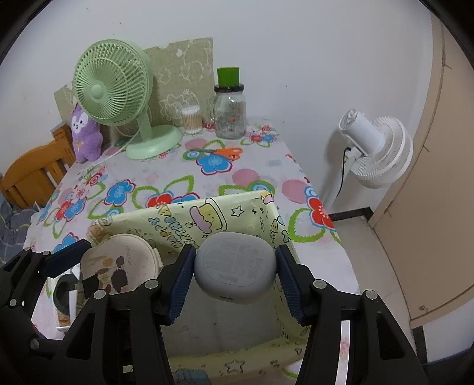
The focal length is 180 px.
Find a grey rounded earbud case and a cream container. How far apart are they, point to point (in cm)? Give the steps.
Grey rounded earbud case: pixel (235, 268), depth ~ 10.1 cm
Cream container: pixel (121, 261), depth ~ 11.8 cm
Gap in the image plane ~ 8.9 cm
Depth gap = 11.8 - 10.1 = 1.7 cm
Distance = sqrt(gap in the image plane**2 + depth gap**2) = sqrt(8.9**2 + 1.7**2) = 9.1 cm
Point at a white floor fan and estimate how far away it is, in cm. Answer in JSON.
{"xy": [376, 148], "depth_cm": 44.2}
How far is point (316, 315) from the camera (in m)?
0.060
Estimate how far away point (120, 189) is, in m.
0.341
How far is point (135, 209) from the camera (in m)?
0.301
